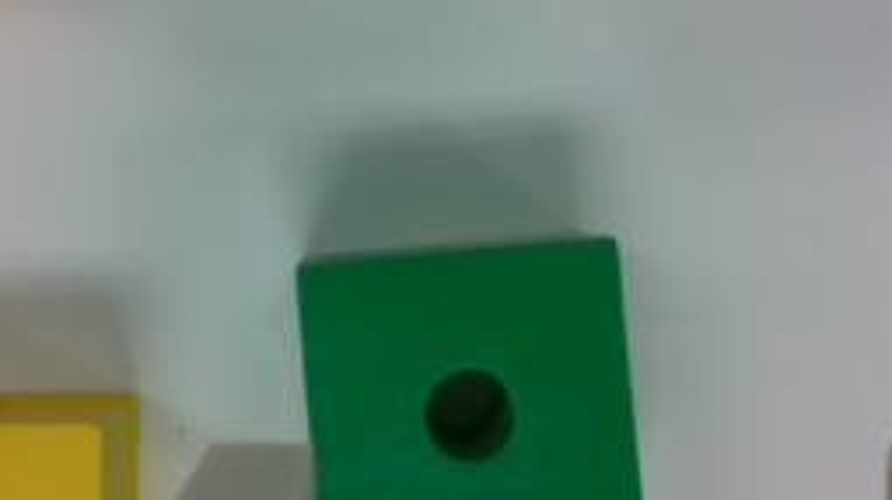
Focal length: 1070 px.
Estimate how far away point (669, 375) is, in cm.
21.5
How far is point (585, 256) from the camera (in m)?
0.186
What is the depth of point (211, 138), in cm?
21.5
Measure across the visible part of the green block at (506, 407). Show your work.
Actual size ≈ 5.5 cm
Edge pixels: (313, 425), (630, 397)
Size in pixels = √((630 - 313)² + (425 - 397)²) = 318 px
